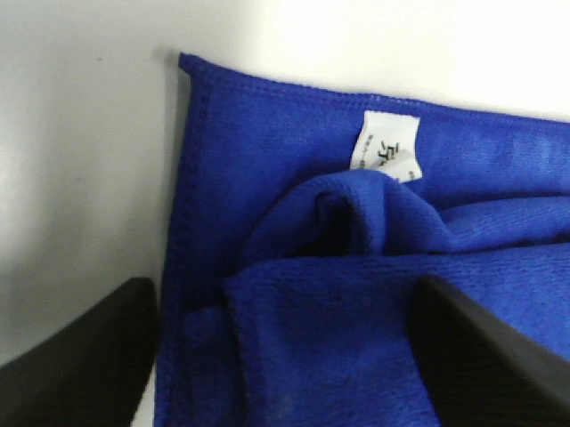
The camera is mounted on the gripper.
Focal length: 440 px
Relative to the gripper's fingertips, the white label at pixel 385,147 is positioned 0.037 meters right, 0.033 meters up and 0.048 meters forward.
